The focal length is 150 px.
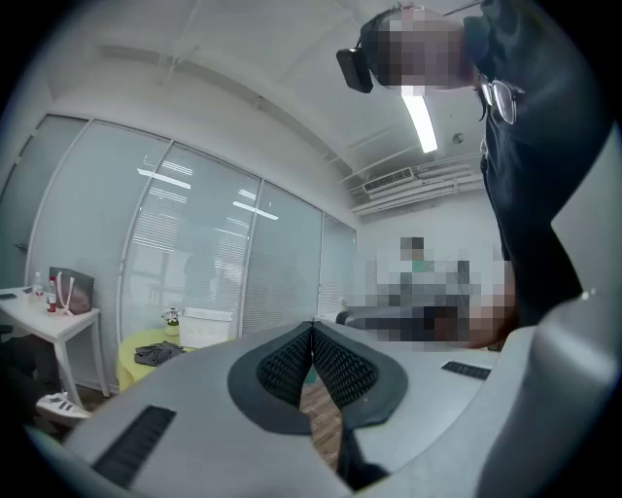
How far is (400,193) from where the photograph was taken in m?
2.289

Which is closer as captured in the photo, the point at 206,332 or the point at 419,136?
the point at 206,332

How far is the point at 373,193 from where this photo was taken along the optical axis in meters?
2.514

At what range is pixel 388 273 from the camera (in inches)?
101.27

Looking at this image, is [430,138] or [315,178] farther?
[315,178]

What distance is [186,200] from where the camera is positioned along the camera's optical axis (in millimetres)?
1056

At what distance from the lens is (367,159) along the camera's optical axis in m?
2.351

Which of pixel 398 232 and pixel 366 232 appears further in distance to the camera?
pixel 366 232

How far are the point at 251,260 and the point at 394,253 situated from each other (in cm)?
248.0

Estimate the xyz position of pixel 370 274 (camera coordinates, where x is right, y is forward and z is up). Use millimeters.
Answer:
(1162, 2766, -489)

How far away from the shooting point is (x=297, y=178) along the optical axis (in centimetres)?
202.5

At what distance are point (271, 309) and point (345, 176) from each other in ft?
9.520

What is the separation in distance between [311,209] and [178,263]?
5.837ft

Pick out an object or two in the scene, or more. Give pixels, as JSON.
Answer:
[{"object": "small white table", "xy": [58, 324]}]

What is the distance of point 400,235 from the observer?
259.4 cm

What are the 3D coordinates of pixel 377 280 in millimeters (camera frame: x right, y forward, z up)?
(1262, 2658, -589)

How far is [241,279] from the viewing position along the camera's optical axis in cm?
136.9

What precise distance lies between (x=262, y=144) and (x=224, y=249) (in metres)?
1.467
